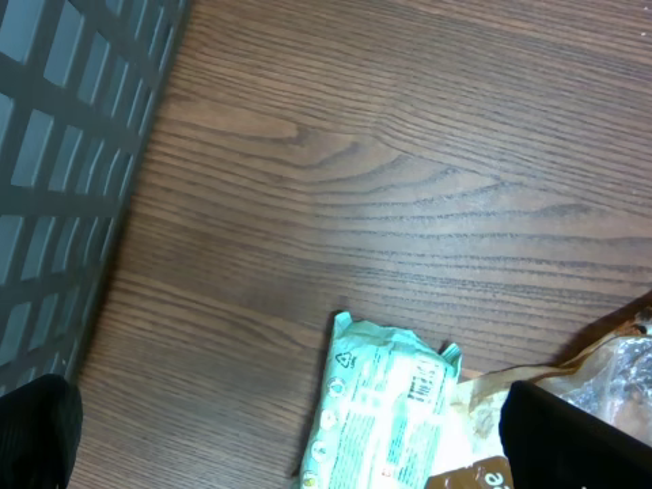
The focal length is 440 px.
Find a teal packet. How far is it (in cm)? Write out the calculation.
Position in the image: (389, 381)
Edges: (320, 399), (439, 429)
Span in the image = √((439 - 320)² + (429 - 399)²) = 123 px
Physical span ≈ 7.0 cm
Depth = focal length · physical span / span in the image = 440 · 7.0 / 123 = 25.0 cm
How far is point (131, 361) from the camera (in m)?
0.292
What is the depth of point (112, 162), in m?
0.243
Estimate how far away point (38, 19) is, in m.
0.149
